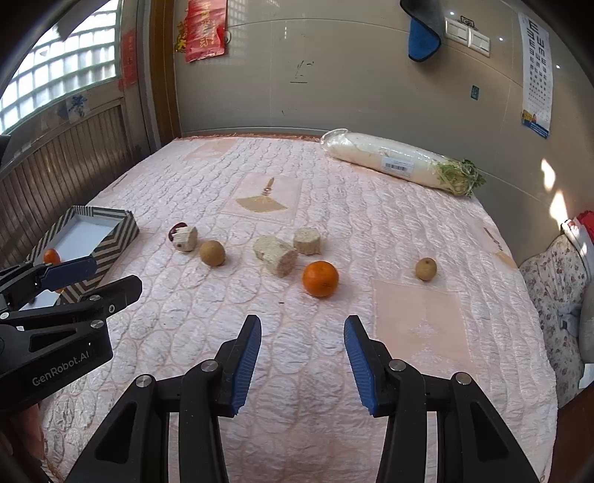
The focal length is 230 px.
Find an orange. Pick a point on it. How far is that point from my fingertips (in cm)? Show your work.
Where the fingertips would meet: at (300, 326), depth ~ 12.9 cm
Orange: at (320, 275), depth ~ 19.2 cm
Ahead = object depth - fingertip depth = 19.2 - 12.9 = 6.3 cm
Right of the fingertips ~ 1.8 cm
Down from the fingertips ~ -2.6 cm
Distance = sqrt(ahead**2 + right**2 + down**2) = sqrt(6.3**2 + 1.8**2 + (-2.6)**2) = 7.0 cm
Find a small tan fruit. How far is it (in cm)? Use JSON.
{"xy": [426, 269], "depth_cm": 21.0}
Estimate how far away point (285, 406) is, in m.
0.138
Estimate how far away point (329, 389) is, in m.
0.147
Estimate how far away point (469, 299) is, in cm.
20.0
